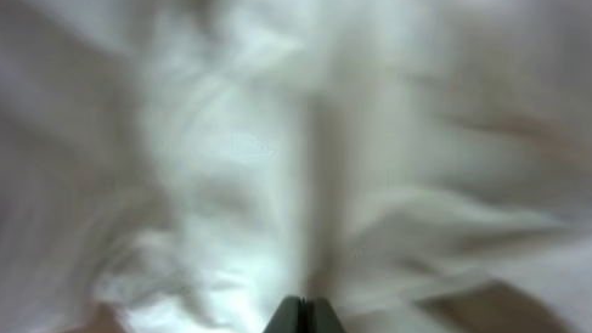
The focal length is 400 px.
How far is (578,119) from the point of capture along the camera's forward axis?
0.128 meters

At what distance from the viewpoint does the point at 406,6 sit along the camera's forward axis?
147 mm

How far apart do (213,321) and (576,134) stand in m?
0.161

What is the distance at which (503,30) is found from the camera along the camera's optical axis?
133mm

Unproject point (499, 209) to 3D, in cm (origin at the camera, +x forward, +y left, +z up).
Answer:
(14.4, -7.6, -1.6)

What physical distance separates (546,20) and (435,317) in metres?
0.115

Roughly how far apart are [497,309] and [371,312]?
0.049m

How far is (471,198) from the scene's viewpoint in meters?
0.148

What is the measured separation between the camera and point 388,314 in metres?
0.156

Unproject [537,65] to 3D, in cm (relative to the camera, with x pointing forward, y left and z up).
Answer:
(13.1, -8.1, 3.4)

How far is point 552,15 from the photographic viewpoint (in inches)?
4.96

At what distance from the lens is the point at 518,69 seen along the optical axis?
134 mm

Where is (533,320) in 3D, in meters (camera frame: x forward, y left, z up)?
(0.146, -0.090, -0.058)

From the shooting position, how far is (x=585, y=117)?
5.01 inches

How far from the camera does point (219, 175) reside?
174 millimetres
